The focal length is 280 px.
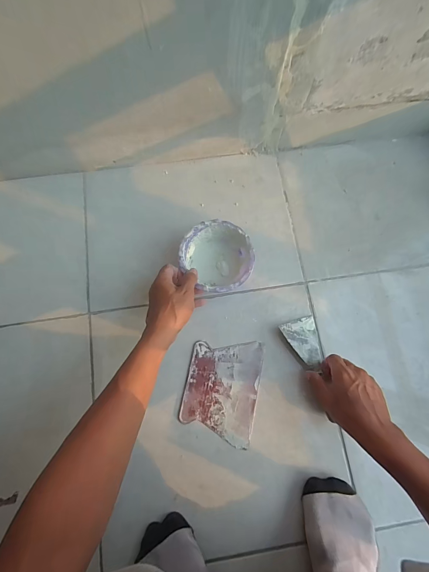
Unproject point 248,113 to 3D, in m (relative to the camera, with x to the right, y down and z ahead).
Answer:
(0.058, -0.298, 0.488)

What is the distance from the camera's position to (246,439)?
0.464 meters

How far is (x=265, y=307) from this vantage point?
0.520 metres

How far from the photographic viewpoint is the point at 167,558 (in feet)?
1.311

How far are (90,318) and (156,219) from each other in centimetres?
22.5

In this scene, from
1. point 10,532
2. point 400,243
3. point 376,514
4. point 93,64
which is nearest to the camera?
point 10,532

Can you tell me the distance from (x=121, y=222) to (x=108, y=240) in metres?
0.044

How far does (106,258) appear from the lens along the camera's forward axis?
0.540 metres

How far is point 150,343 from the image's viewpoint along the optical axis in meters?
0.369

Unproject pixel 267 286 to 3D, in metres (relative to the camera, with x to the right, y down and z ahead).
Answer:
(0.099, 0.000, 0.533)

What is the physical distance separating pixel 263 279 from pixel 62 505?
419 millimetres

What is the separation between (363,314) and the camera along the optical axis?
20.42 inches

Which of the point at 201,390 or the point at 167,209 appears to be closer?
the point at 201,390

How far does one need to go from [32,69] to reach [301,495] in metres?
0.735

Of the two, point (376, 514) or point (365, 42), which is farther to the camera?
point (376, 514)

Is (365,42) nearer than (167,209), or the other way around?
(365,42)

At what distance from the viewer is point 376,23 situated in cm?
37.3

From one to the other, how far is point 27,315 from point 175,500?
39.7 centimetres

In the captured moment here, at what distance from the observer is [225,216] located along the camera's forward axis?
559 mm

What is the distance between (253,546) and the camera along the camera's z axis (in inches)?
16.76

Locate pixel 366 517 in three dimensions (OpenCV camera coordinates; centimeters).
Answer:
(22.7, 34.6, 42.3)

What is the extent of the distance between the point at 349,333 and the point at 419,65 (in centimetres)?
44.2

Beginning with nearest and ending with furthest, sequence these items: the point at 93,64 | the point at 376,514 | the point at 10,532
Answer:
the point at 10,532, the point at 93,64, the point at 376,514
